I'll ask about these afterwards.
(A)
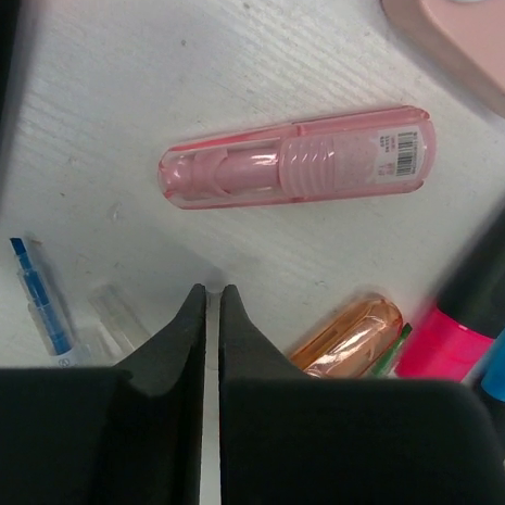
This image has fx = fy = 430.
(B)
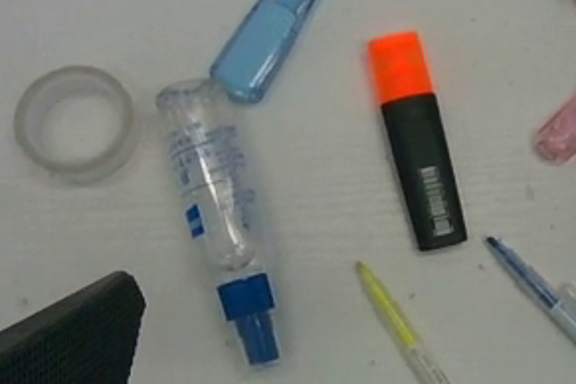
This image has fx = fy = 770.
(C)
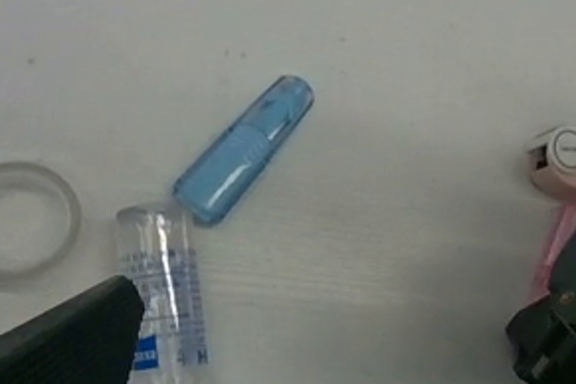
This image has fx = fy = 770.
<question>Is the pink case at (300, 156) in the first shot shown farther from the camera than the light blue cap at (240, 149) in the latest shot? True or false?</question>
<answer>false</answer>
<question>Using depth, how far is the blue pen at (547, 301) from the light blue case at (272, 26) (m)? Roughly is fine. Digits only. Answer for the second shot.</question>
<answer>0.18</answer>
